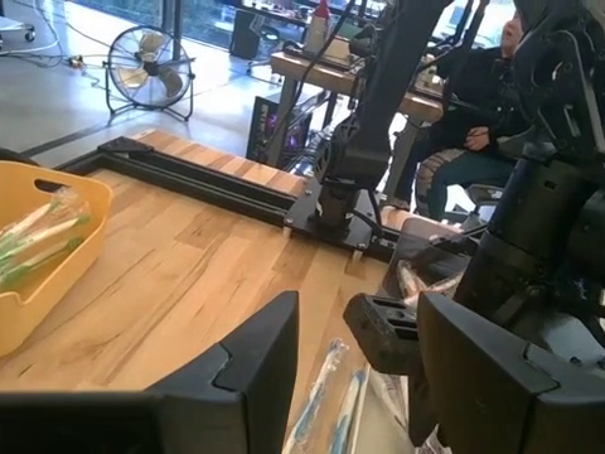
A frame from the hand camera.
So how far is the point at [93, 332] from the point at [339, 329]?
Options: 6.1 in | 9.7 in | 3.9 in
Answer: 9.7 in
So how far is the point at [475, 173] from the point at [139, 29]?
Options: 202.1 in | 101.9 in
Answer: 101.9 in
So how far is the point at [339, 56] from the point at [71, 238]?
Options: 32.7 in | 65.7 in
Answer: 65.7 in
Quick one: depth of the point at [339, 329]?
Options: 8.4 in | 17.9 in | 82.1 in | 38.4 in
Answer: 17.9 in
